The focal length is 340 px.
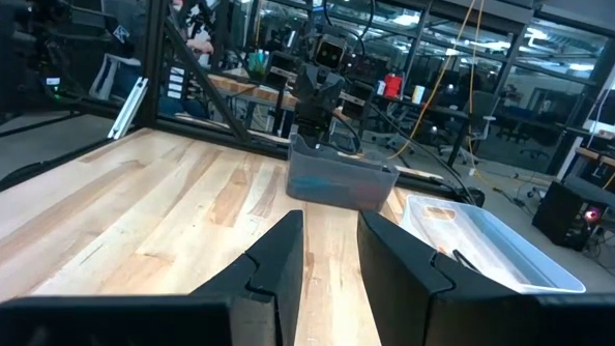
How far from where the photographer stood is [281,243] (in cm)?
8.1

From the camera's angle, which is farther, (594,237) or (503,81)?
(503,81)

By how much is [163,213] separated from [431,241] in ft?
1.36

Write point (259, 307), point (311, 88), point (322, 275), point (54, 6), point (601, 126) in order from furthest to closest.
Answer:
point (601, 126) > point (54, 6) > point (311, 88) > point (322, 275) > point (259, 307)

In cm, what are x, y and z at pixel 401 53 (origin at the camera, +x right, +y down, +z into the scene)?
(105.6, -134.6, 380.2)

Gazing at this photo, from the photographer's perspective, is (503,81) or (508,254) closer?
(508,254)

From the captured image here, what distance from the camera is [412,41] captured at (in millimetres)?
3744

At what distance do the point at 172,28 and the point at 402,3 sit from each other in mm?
3564

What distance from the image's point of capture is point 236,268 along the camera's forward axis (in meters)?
0.07

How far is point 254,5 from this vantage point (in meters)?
3.21

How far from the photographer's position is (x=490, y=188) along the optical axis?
3.91 metres

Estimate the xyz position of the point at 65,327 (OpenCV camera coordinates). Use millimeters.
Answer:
(-25, 16, 34)

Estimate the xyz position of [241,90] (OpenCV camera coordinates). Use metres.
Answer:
(-0.323, -0.405, 1.661)

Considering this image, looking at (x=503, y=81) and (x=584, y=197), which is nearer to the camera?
(x=584, y=197)

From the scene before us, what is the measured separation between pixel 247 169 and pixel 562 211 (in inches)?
128.35

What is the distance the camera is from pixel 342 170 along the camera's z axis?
1.844 ft

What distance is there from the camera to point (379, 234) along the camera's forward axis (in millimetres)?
89

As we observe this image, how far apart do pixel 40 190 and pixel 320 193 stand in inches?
15.50

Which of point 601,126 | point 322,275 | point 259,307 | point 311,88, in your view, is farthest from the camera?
point 601,126

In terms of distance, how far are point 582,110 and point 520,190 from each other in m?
1.26

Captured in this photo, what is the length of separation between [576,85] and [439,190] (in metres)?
4.45

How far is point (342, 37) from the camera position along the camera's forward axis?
0.57m

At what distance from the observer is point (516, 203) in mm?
3636
